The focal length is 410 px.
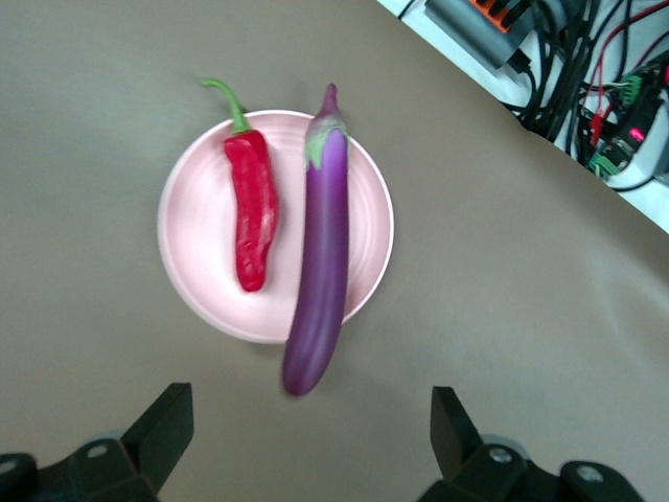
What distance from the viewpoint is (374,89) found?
37.5 cm

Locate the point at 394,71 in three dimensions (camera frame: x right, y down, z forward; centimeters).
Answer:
(5.3, -17.1, 37.6)

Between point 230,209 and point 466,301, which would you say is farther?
point 466,301

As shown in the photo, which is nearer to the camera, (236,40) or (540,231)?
(236,40)

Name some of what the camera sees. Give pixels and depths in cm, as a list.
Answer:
- pink plate (200, 272): 35.4 cm

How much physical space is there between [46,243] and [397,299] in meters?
0.318

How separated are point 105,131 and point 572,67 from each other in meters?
0.438

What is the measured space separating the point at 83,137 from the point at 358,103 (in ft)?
0.799

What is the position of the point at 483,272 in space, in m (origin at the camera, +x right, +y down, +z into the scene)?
(0.144, 0.017, 0.400)

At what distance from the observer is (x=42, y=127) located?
1.125ft

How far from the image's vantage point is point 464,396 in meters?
0.404

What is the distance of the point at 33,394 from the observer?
0.354 m

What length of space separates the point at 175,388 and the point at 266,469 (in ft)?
0.948

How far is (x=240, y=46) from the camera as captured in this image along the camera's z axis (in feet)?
1.175

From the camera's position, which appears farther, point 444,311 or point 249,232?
point 444,311

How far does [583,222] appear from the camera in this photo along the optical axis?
410 millimetres

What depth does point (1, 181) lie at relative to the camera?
0.341 m

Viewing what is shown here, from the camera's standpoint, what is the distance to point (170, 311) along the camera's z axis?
36.5cm
